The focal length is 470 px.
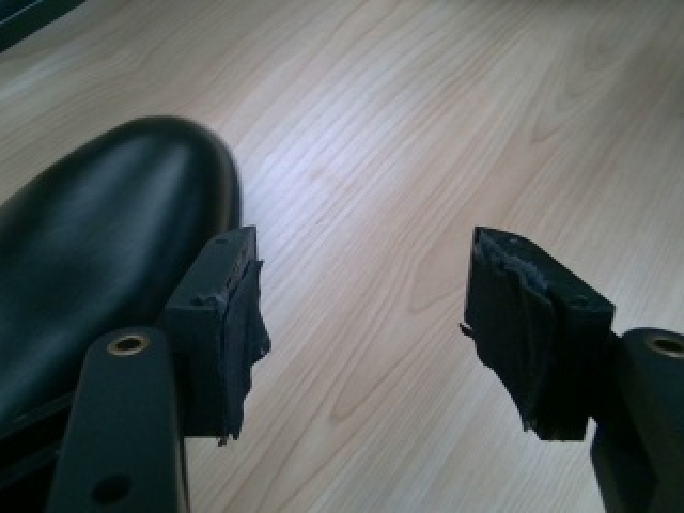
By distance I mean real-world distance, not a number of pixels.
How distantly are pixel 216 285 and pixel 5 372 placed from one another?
8.1 centimetres

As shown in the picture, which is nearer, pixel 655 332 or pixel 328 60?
pixel 655 332

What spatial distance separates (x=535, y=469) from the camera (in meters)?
0.200

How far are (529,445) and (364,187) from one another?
13.8 cm

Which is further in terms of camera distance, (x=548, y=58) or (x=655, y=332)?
(x=548, y=58)

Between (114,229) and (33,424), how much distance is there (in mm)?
92

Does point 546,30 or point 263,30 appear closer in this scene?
point 263,30

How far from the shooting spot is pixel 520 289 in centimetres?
8.4

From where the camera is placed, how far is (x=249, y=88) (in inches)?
9.26

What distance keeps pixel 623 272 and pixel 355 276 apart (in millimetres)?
143

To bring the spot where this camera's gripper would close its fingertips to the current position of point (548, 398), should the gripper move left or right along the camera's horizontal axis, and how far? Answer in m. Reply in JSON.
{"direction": "right", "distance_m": 0.030}

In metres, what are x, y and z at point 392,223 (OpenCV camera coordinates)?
(0.024, -0.016, 0.226)

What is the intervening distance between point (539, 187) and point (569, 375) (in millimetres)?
199

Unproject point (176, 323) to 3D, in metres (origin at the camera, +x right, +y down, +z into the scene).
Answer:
(-0.026, 0.011, 0.072)

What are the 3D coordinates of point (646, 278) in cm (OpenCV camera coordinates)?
(15.8, 1.2, 24.8)

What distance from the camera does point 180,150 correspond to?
6.56 inches

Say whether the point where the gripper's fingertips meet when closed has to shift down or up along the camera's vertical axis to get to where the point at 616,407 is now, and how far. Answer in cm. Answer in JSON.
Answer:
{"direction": "down", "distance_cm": 2.1}

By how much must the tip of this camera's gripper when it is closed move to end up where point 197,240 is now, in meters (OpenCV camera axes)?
(-0.054, -0.008, 0.047)

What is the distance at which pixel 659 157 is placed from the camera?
0.282 metres

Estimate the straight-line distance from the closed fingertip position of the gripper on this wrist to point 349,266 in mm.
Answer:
101

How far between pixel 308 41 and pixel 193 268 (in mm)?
208

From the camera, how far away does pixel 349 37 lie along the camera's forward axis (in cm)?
26.2

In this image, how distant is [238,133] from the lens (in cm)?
22.5

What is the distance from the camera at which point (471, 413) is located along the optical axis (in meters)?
0.202

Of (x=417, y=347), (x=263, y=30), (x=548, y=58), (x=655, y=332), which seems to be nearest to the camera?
(x=655, y=332)

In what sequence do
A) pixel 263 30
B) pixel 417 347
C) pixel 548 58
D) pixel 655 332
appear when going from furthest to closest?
pixel 548 58 > pixel 263 30 > pixel 417 347 > pixel 655 332

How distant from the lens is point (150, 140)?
0.544 ft
